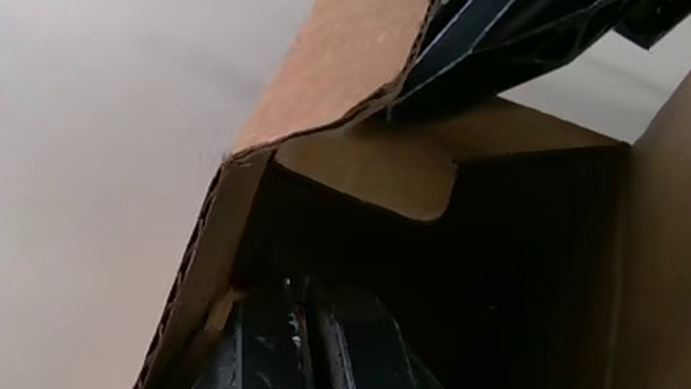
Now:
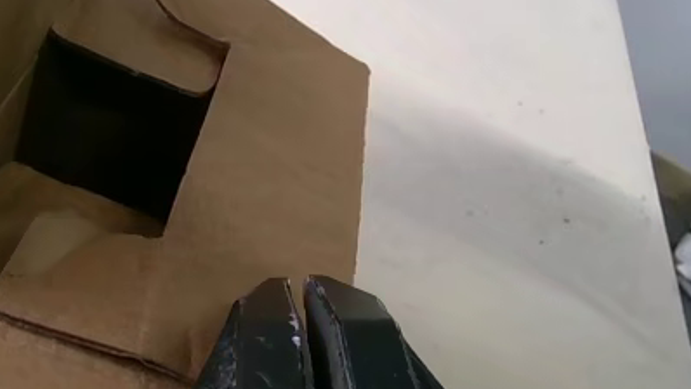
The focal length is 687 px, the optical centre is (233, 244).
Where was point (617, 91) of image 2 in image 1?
out of view
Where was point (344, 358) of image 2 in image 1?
on the gripper
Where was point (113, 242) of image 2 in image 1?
out of view
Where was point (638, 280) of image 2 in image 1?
out of view
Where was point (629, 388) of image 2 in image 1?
out of view
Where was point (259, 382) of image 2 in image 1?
on the gripper
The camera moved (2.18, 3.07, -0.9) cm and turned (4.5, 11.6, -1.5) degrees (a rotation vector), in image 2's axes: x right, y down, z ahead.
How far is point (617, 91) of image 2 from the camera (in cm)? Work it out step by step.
Match in image 1: out of view, so can't triangulate
Depth by eye ≈ 39.6 cm
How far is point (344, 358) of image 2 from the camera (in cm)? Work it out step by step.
Match in image 1: it moves with the camera, so can't triangulate
Depth by eye ≈ 7.0 cm
